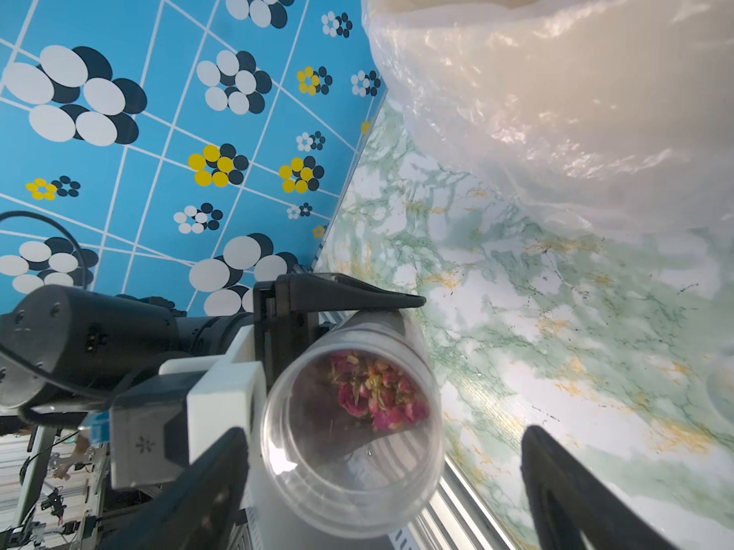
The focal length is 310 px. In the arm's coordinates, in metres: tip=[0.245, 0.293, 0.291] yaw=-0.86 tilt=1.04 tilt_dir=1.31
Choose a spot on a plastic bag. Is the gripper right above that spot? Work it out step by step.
Plastic bag: at (620, 109)
Where the gripper would land: (432, 433)
Gap right in the image ≈ 0.075 m
Gap up in the image ≈ 0.101 m
Image right, in the arm's axes = (cos(yaw), sin(yaw)) = (cos(-0.86), sin(-0.86)) = (0.652, -0.758)
Image up, in the arm's axes = (-sin(yaw), cos(yaw)) = (0.758, 0.652)
Move = gap right × image right + gap up × image up = 0.075 × (0.652, -0.758) + 0.101 × (0.758, 0.652) = (0.125, 0.009) m
Target = tip + move = (0.245, 0.293) + (0.125, 0.009) = (0.370, 0.302) m
Length of the move = √(0.125² + 0.009²) = 0.125 m
Lined up (within 0.02 m)? 0.125 ≥ 0.02, so no
